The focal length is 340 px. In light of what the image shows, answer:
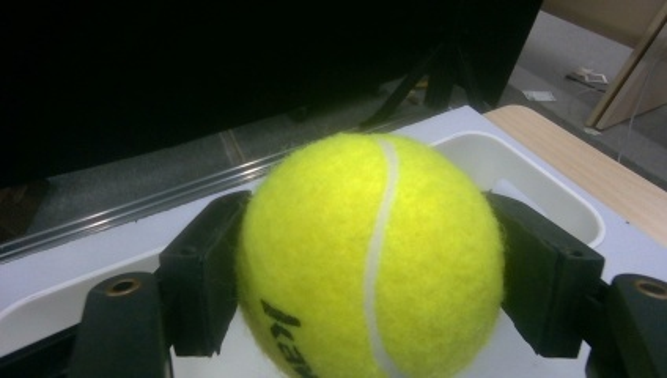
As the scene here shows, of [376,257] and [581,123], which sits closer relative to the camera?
[376,257]

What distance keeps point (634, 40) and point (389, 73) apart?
88.3cm

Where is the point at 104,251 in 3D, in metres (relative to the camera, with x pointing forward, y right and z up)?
(0.268, -0.180, -0.049)

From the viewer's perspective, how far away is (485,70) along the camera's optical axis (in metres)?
1.276

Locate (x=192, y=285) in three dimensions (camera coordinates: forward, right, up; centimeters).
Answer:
(6.5, -2.7, -1.8)

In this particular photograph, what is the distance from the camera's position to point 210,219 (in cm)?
7.9

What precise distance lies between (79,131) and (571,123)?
6.060 ft

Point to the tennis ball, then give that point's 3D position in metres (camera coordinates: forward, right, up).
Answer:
(370, 252), at (0.063, 0.007, -0.012)

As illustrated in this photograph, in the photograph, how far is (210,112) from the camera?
112.2 centimetres

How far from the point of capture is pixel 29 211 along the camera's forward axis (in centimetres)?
109.7

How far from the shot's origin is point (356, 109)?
153.0 cm

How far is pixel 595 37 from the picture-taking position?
2057 mm

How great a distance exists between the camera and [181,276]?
6.5 cm

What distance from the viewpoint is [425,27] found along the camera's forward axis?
4.091 ft

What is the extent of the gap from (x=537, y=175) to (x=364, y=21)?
108.3 cm

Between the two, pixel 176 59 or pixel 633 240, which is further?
pixel 176 59

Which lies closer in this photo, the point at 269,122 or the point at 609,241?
the point at 609,241

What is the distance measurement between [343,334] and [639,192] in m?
0.418
